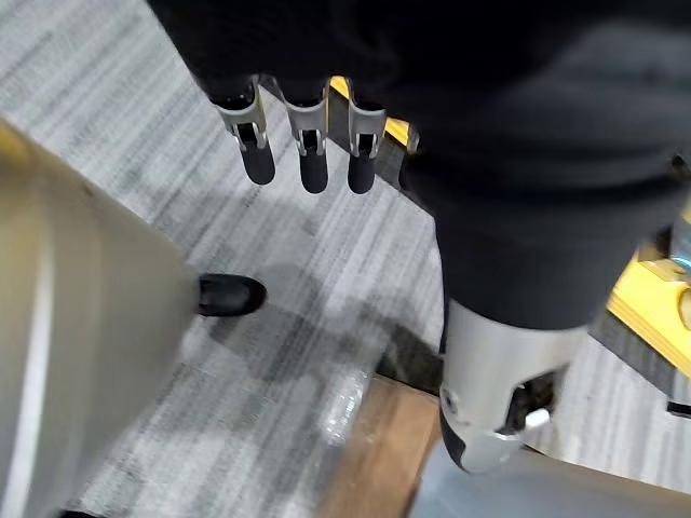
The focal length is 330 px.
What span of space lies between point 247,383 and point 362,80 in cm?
55.4

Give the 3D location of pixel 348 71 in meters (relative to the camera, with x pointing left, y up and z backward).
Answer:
(0.001, 0.036, -0.061)

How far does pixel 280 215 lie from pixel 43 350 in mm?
488

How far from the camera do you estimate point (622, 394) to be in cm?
85.4

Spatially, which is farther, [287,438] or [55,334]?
[287,438]

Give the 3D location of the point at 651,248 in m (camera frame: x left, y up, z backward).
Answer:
(-0.547, 0.037, -0.604)

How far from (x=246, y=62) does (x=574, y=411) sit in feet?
3.151

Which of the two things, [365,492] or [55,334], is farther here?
[365,492]

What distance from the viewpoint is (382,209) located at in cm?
66.7

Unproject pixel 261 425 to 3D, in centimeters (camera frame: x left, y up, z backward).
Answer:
(15.1, -25.5, -53.2)

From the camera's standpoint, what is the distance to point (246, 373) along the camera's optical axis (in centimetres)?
53.7

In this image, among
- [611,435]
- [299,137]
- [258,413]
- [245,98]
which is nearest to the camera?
[245,98]

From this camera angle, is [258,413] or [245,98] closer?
[245,98]

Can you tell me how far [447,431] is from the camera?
133 millimetres

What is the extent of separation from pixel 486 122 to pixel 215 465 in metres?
0.610

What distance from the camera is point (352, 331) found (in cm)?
60.0

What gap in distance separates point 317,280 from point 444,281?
51.7 centimetres

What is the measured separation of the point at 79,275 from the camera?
0.141 m

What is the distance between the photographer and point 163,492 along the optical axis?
0.485m

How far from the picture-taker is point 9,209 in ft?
0.402

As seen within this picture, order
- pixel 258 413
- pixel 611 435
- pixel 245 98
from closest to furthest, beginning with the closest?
1. pixel 245 98
2. pixel 258 413
3. pixel 611 435

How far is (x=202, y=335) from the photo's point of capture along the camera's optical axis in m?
0.525

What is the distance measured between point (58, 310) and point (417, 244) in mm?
610
